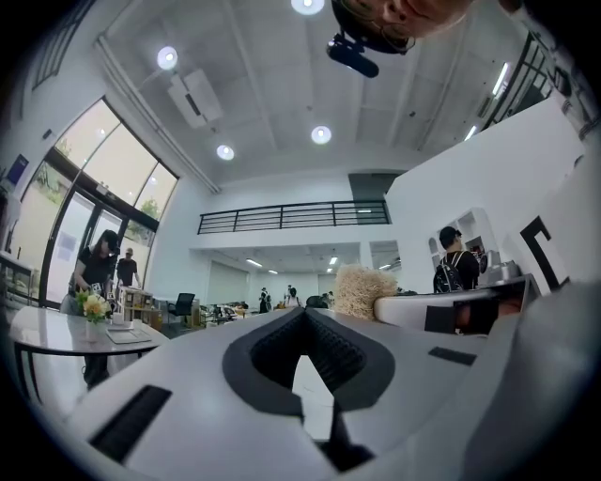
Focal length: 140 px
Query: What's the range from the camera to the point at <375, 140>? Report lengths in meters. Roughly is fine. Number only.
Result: 4.4
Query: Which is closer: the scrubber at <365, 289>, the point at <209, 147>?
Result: scrubber at <365, 289>
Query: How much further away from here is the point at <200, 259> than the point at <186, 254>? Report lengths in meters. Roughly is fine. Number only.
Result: 0.6
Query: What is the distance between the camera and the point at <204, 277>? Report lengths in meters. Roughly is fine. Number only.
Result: 4.5
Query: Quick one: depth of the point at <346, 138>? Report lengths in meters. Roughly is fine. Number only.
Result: 4.3
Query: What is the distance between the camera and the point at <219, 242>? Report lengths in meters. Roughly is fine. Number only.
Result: 4.0
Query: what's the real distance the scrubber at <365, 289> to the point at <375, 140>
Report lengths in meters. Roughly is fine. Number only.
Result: 6.3
